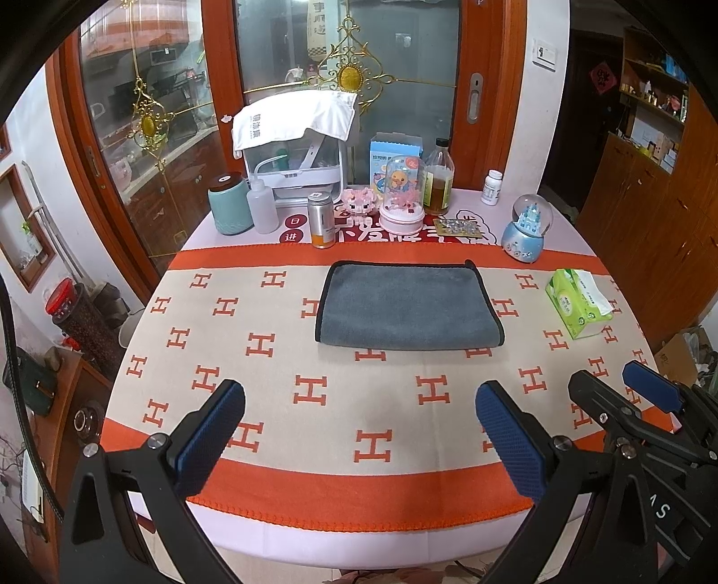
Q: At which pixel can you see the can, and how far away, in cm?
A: (321,220), 53 cm
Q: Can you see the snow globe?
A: Yes
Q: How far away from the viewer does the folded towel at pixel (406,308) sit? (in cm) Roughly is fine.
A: 46 cm
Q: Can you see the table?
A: Yes
